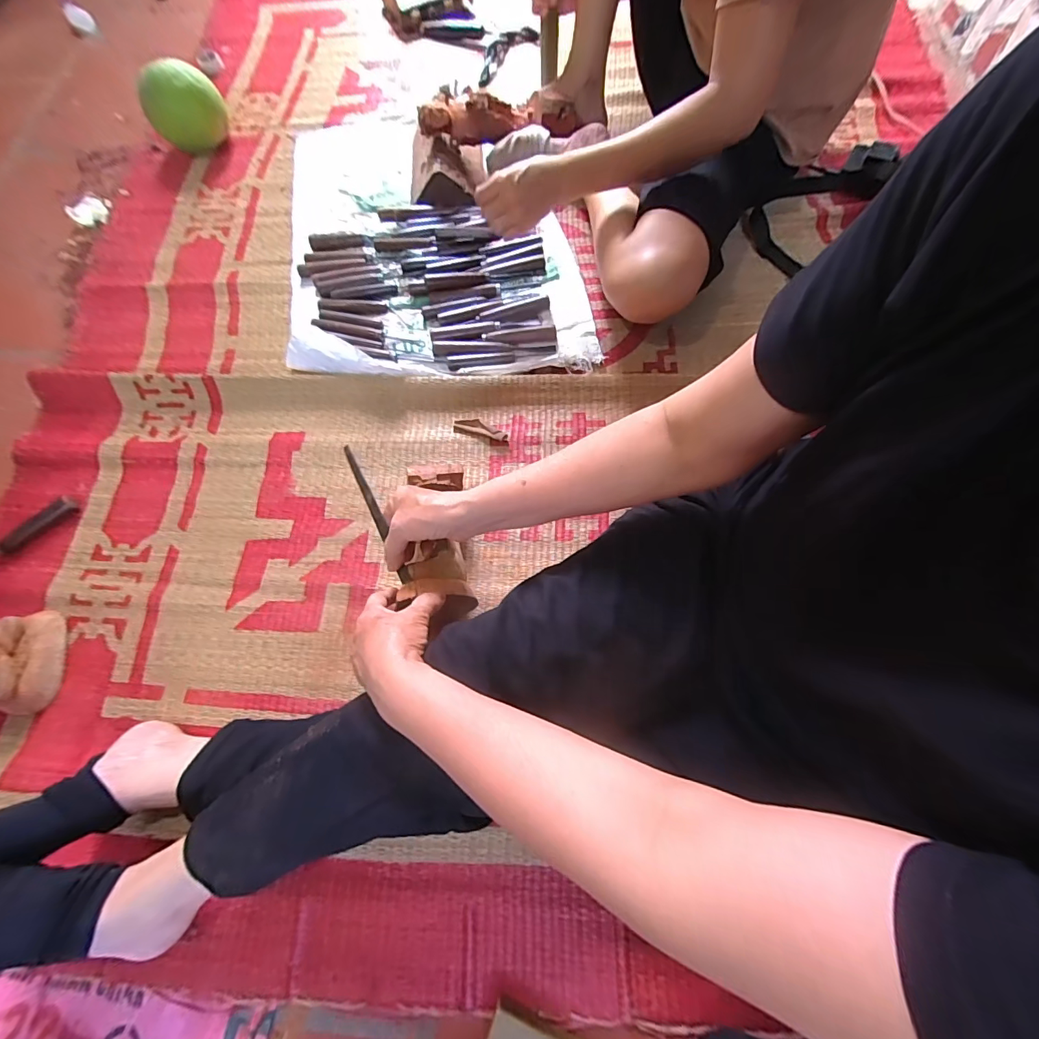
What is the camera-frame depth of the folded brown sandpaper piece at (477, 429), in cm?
64.3
